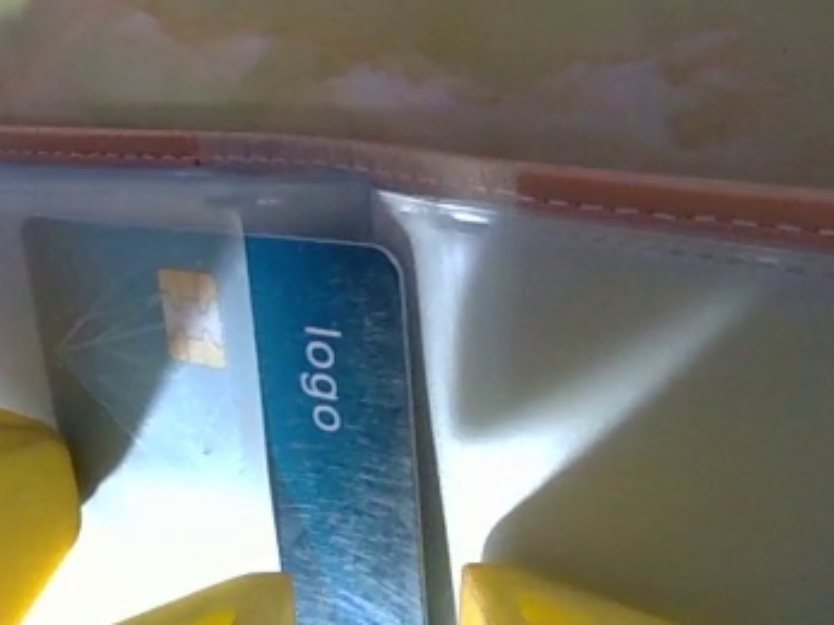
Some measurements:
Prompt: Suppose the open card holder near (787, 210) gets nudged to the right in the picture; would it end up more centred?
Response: no

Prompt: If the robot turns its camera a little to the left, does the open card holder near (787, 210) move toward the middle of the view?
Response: no

